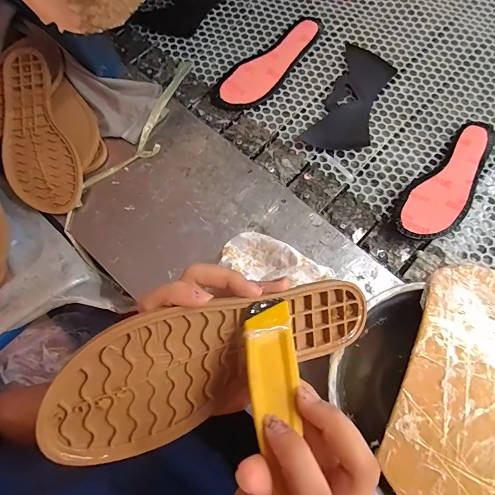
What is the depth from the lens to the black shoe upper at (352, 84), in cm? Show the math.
Opposite edges: (370, 51), (321, 149)
Physical size across the line of sight ≈ 17.3 cm
Size in pixels = √((370 − 321)² + (149 − 51)²) = 110 px
Focal length ≈ 340 px
Distance from the camera = focal length × physical size / size in pixels = 340 × 17.3 / 110 = 53.5 cm
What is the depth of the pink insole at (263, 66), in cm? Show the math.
Opposite edges: (219, 107), (320, 23)
Physical size across the line of sight ≈ 21.4 cm
Size in pixels = √((320 − 219)² + (107 − 23)²) = 131 px
Distance from the camera = focal length × physical size / size in pixels = 340 × 21.4 / 131 = 55.5 cm
